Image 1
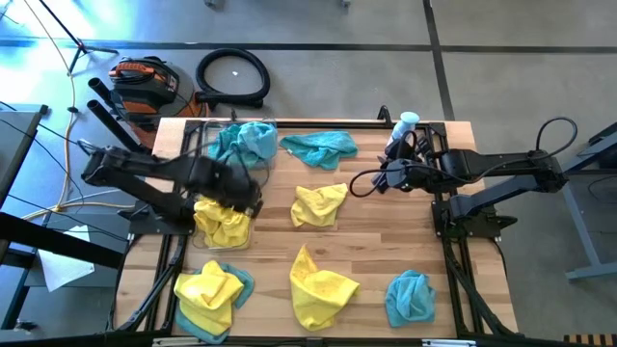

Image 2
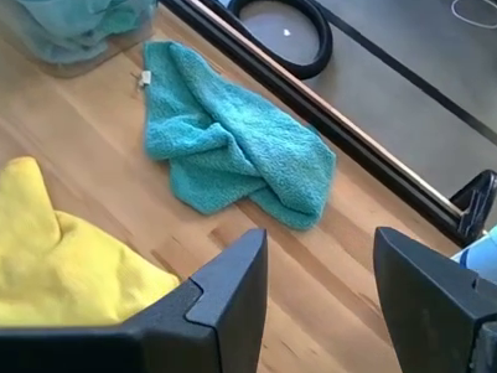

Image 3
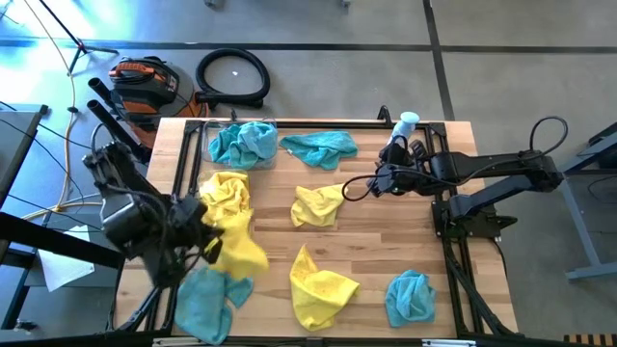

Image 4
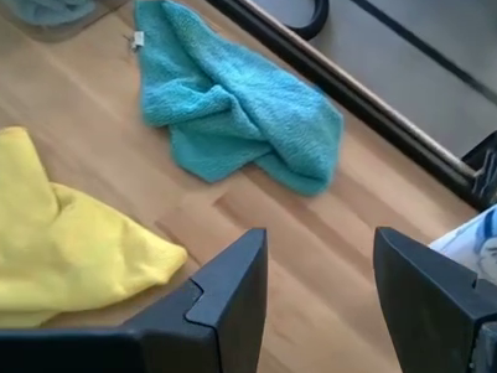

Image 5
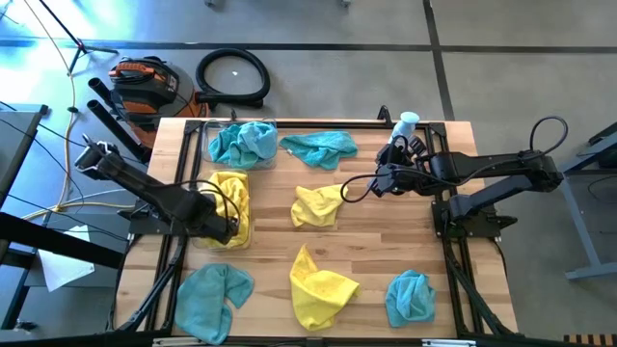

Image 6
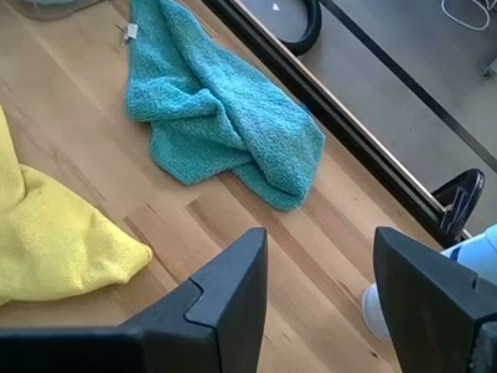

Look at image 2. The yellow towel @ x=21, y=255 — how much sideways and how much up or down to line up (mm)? Left by 217 millimeters and down by 111 millimeters
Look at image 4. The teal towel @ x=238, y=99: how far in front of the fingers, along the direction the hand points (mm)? 292 millimeters
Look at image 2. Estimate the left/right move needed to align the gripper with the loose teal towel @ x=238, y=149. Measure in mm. Left by 60 millimeters
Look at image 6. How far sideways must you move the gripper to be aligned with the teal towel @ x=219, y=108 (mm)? Left by 74 millimeters
